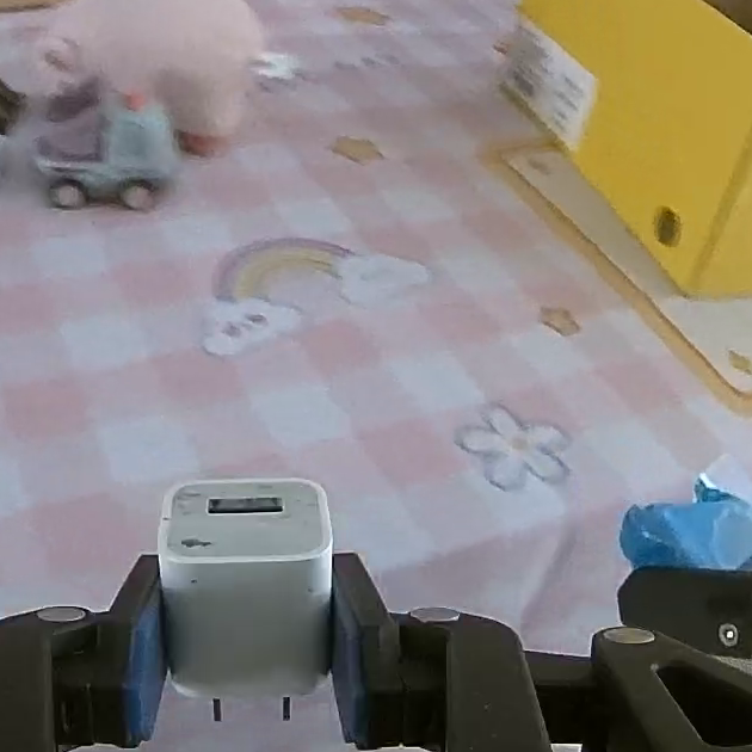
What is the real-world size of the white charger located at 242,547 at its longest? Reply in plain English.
Roughly 3.4 centimetres at its longest.
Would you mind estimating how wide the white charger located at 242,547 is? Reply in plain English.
About 2.4 centimetres, judging by the image.
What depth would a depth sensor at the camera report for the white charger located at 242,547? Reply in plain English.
12.7 centimetres from the camera.
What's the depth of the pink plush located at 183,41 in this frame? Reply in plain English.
Approximately 37.8 centimetres.
